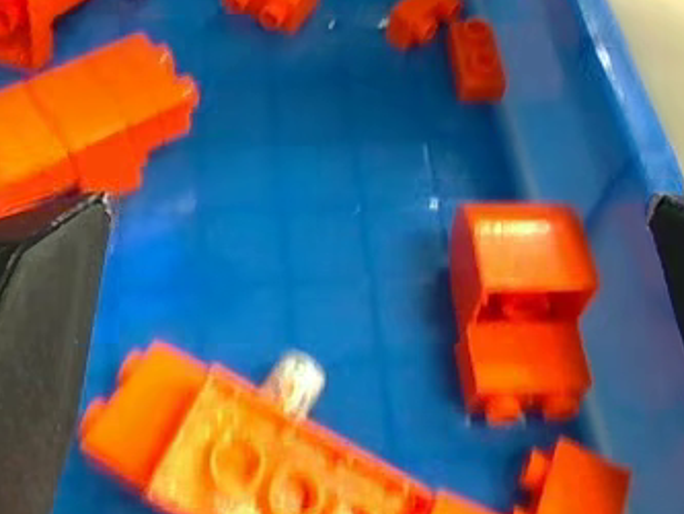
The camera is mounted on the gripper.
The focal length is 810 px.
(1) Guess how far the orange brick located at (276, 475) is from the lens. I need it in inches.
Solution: Somewhere near 6.8 in.
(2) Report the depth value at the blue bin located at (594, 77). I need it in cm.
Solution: That's 20.5 cm.
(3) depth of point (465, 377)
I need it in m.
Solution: Around 0.209 m.
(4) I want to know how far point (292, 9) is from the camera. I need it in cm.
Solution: It's about 26.6 cm away.
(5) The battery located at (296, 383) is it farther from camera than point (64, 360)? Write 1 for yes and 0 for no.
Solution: 1
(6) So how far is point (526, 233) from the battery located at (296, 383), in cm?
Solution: Roughly 6.9 cm.
